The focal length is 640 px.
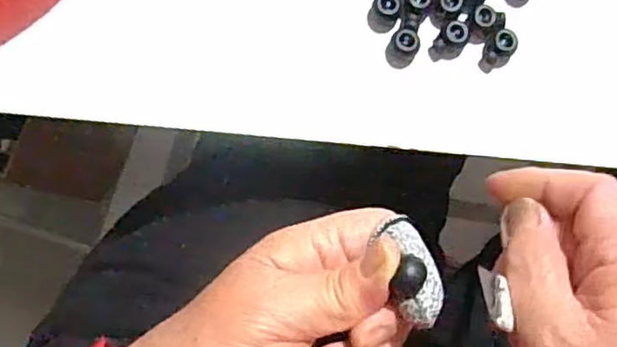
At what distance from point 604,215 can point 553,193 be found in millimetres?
24

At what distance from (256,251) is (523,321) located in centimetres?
10.7

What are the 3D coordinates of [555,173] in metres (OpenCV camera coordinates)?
(0.103, 0.000, 0.256)

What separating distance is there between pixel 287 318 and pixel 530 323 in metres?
0.091

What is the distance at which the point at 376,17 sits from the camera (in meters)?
0.336

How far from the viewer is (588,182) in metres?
0.246

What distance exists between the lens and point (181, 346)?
24.8 centimetres

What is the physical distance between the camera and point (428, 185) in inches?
16.89

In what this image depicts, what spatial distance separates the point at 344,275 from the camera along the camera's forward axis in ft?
0.817

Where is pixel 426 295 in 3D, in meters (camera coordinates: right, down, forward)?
(0.045, 0.046, 0.237)

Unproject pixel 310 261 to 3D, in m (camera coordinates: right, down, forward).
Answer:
(0.002, 0.035, 0.256)

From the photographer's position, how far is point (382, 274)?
23.8 cm

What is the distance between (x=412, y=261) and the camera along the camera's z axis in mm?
240

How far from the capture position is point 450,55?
33.4cm

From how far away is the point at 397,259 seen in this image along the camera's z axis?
0.780 ft
